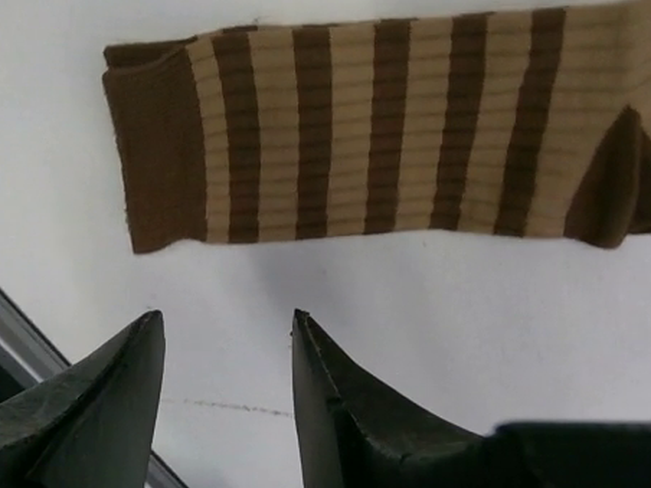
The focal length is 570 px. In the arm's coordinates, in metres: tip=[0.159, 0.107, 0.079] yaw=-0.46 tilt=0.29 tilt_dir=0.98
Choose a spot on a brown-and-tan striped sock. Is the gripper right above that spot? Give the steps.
Brown-and-tan striped sock: pixel (543, 123)
Going straight down, the gripper lands at: (226, 208)
Error right in the image ≈ 0.107 m
Error up in the image ≈ 0.030 m
Image right, in the arm's axes = (cos(yaw), sin(yaw)) = (cos(-0.46), sin(-0.46)) = (0.896, -0.444)
Image up, in the arm's axes = (-sin(yaw), cos(yaw)) = (0.444, 0.896)
Move = error right × image right + error up × image up = 0.107 × (0.896, -0.444) + 0.030 × (0.444, 0.896) = (0.109, -0.021) m
Target = tip + move = (0.159, 0.107) + (0.109, -0.021) = (0.268, 0.086) m
Length of the move = √(0.109² + (-0.021)²) = 0.111 m
Lined up (within 0.02 m)? 0.111 ≥ 0.02, so no
